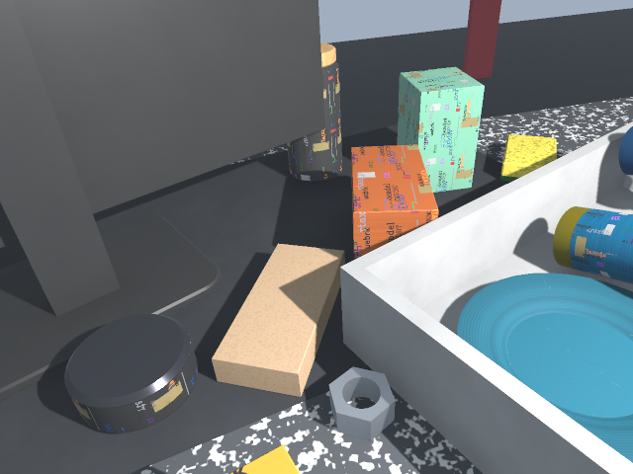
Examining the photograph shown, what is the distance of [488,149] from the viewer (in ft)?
2.152

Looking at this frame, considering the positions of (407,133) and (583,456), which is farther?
(407,133)

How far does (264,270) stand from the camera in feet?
1.385

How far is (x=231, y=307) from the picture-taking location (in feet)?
1.387

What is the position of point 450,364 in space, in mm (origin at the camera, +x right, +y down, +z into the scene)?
(75, 72, 274)

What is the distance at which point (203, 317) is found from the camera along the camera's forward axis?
0.415 m

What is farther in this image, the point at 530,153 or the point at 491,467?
the point at 530,153

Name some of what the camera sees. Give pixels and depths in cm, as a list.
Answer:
- nut (367, 388): 33.2 cm
- box (281, 321): 36.8 cm

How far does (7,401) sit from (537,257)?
45.1 centimetres

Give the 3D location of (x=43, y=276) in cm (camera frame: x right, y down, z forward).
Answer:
(-21.9, 3.2, 39.1)

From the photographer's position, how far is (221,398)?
0.344 m

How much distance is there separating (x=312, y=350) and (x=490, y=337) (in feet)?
0.431

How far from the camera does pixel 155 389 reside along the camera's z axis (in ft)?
1.030

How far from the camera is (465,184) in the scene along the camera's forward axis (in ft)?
1.857

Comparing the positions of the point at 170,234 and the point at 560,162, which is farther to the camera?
the point at 170,234

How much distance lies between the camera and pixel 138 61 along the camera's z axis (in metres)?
0.395

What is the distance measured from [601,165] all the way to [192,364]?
43.3 centimetres

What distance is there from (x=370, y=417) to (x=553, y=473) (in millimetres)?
104
